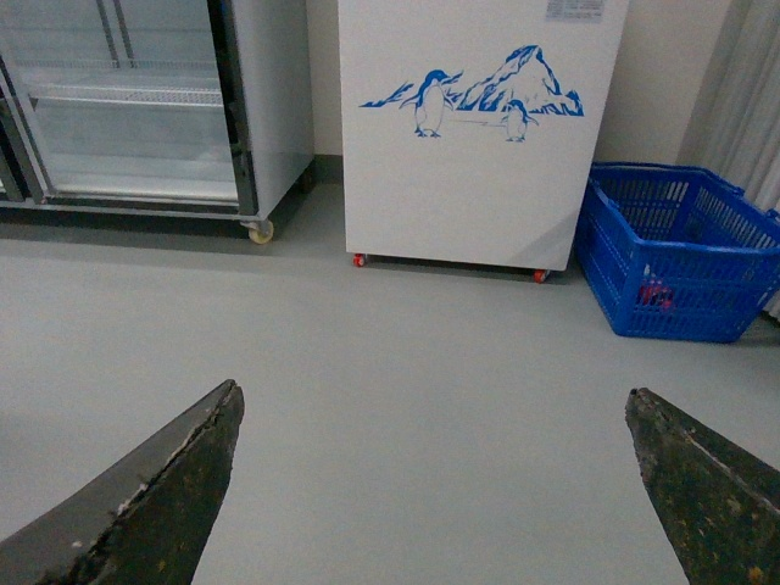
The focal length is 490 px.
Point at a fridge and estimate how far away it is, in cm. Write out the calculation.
Location: (472, 100)
Edge pixels: (344, 139), (596, 139)
Size in the image = 596 - 344 = 252 px
True size: about 49.5 cm
Depth = focal length * true size / size in the image = 490 * 49.5 / 252 = 96.2 cm
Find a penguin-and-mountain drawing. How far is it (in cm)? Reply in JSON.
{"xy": [524, 90], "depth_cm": 90.2}
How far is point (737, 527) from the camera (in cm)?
7.2
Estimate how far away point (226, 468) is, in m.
0.090
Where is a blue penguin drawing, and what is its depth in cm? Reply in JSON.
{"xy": [516, 121], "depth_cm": 93.4}
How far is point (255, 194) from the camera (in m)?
1.079
